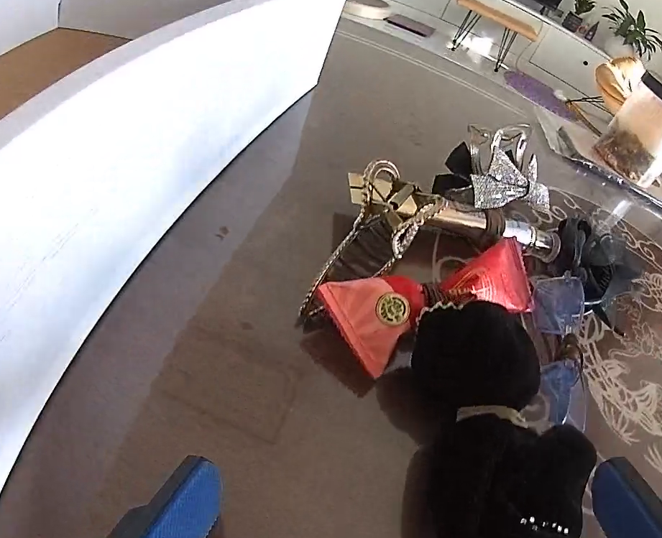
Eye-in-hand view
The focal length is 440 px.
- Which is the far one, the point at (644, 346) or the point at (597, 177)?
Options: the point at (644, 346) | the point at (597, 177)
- the point at (597, 177)
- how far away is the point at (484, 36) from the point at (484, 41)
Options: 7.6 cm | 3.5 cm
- 3.5 cm
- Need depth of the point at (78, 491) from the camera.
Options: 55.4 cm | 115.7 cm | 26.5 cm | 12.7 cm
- 12.7 cm
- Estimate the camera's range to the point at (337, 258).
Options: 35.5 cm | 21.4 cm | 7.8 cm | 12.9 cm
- 21.4 cm
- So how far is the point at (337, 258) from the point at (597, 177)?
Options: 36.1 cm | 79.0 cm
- 36.1 cm
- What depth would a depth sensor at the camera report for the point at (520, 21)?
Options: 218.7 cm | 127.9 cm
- 218.7 cm
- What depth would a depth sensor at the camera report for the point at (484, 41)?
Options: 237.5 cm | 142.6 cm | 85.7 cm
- 237.5 cm
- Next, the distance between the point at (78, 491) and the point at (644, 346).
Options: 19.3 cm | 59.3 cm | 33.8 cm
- 33.8 cm
